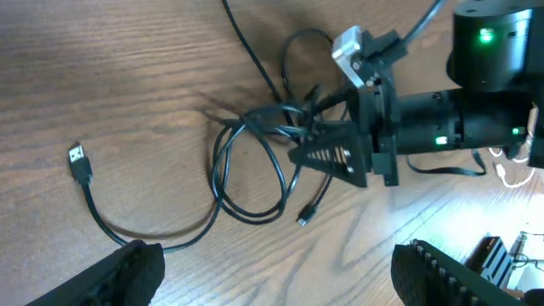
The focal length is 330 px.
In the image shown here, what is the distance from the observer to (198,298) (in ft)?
1.01

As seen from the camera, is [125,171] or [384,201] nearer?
[125,171]

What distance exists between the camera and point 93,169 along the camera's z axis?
28.6 centimetres

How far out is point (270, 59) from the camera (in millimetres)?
425

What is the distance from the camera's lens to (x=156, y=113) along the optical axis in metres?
0.33

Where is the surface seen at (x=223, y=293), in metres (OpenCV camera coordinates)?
(-0.047, 0.137, 0.322)

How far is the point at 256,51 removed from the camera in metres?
0.41

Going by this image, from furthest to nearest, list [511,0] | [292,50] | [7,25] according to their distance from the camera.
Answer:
[292,50]
[7,25]
[511,0]

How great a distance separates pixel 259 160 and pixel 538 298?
38.6 cm

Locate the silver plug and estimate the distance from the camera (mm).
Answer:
(79, 159), 277 mm

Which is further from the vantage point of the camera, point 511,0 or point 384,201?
point 384,201

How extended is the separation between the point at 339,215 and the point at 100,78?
31.6cm

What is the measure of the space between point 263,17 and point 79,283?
42.4 cm

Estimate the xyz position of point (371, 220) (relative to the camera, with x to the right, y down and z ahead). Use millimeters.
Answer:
(140, 95, 455)

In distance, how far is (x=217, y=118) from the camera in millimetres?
363

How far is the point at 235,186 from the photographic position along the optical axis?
14.00 inches

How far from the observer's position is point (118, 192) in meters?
0.29

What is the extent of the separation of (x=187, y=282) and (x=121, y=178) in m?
0.11
